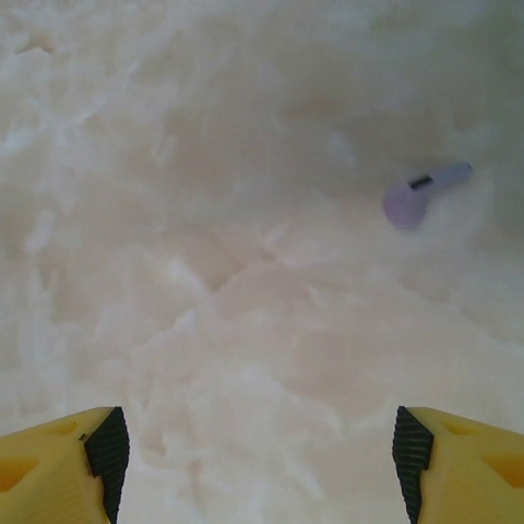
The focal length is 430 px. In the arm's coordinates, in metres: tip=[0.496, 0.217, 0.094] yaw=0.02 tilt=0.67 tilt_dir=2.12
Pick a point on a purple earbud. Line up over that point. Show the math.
Purple earbud: at (424, 190)
Spot straight below the gripper: (336, 379)
Gap right in the image ~ 0.035 m
Gap up in the image ~ 0.071 m
Image right, in the arm's axes = (cos(yaw), sin(yaw)) = (cos(0.02), sin(0.02)) = (1.000, 0.020)
Image up, in the arm's axes = (-sin(yaw), cos(yaw)) = (-0.020, 1.000)
Move = gap right * image right + gap up * image up = 0.035 * (1.000, 0.020) + 0.071 * (-0.020, 1.000) = (0.034, 0.072) m
New position = tip + move = (0.496, 0.217) + (0.034, 0.072) = (0.530, 0.289) m
Length of the move = sqrt(0.034**2 + 0.072**2) = 0.080 m
Lined up already (within 0.02 m)? 0.080 >= 0.02, so no
